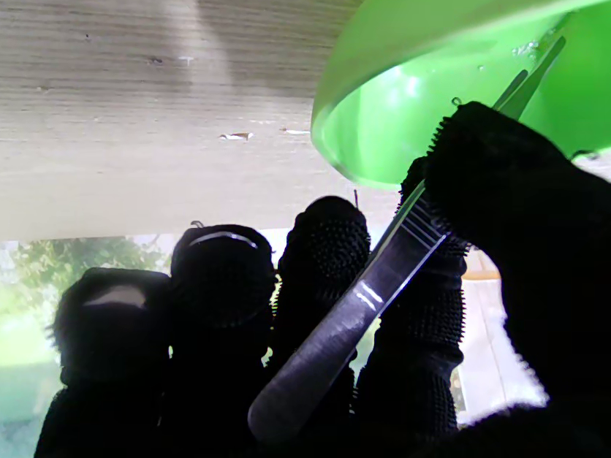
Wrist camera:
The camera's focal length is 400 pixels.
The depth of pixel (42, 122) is 156 millimeters.
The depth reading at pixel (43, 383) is 373 millimeters.
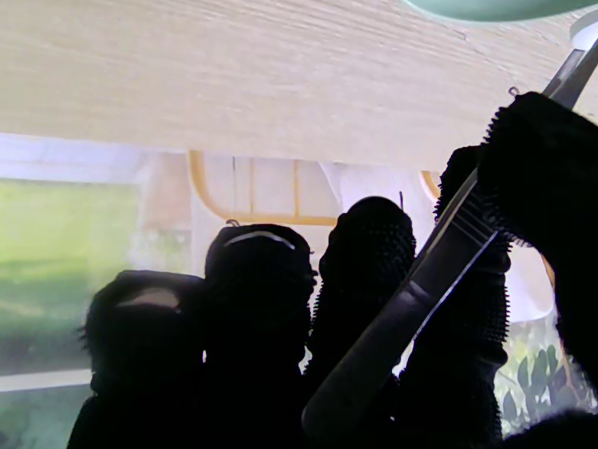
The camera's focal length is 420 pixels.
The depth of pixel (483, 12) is 144 millimeters.
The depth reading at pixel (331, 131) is 354 millimeters.
